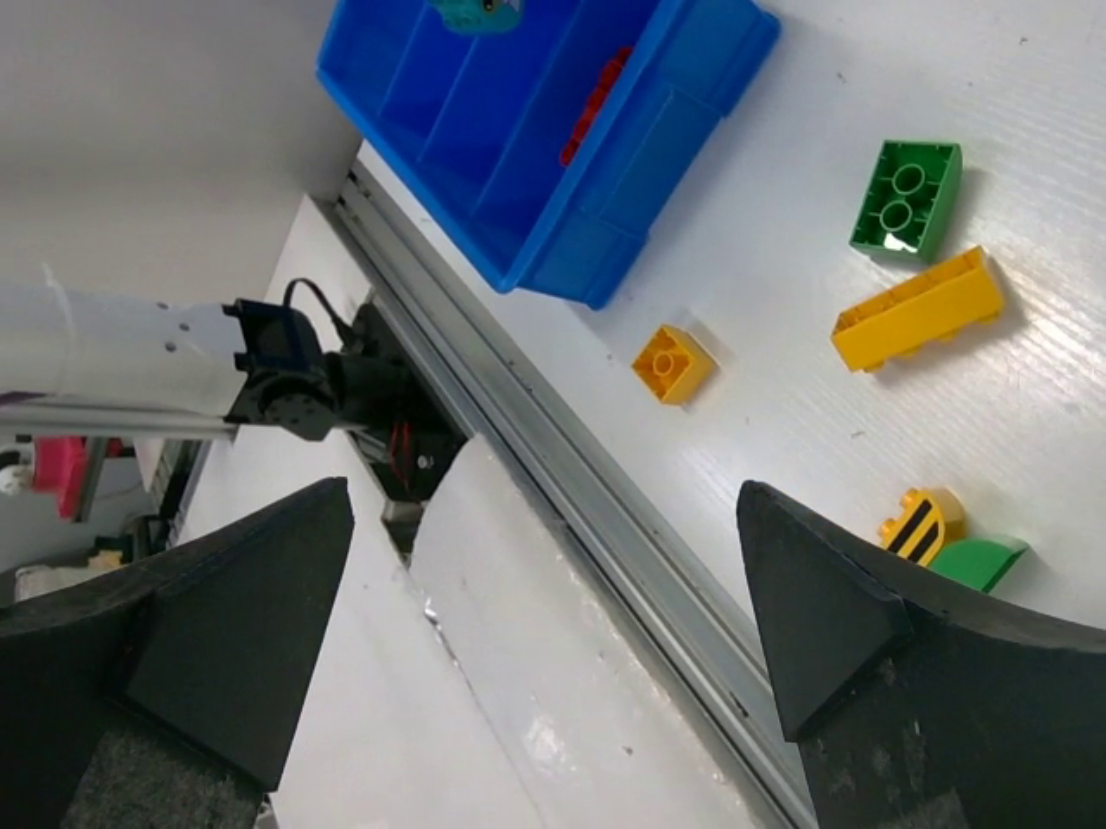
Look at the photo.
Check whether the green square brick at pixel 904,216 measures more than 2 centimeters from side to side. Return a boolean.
true
